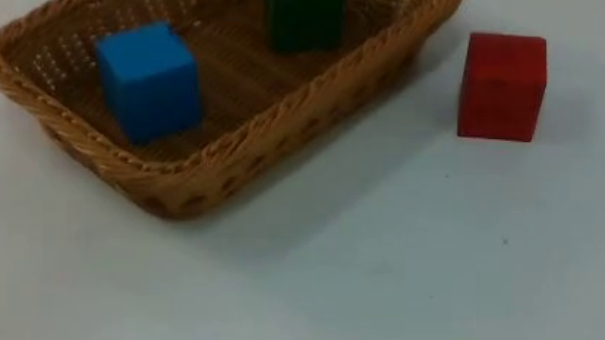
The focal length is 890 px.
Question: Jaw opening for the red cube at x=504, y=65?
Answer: 1.9 inches

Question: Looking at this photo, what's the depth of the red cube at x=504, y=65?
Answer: 22.1 inches

